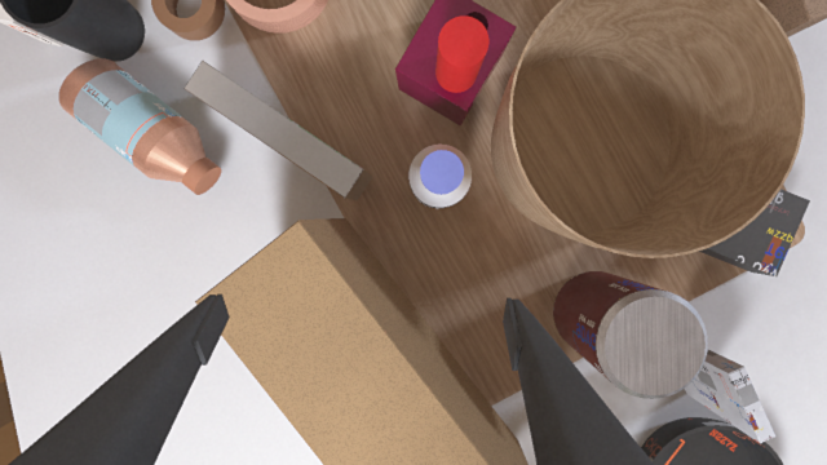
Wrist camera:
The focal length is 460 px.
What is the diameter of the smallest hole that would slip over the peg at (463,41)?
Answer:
Approximately 32 millimeters.
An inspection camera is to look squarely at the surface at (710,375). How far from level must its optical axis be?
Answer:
Approximately 0°.
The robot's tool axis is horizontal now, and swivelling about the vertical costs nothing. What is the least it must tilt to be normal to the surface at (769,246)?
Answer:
Approximately 90°.
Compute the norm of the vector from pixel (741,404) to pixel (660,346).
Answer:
Approximately 86 millimeters.
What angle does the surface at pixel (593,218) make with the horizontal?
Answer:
Approximately 0°.
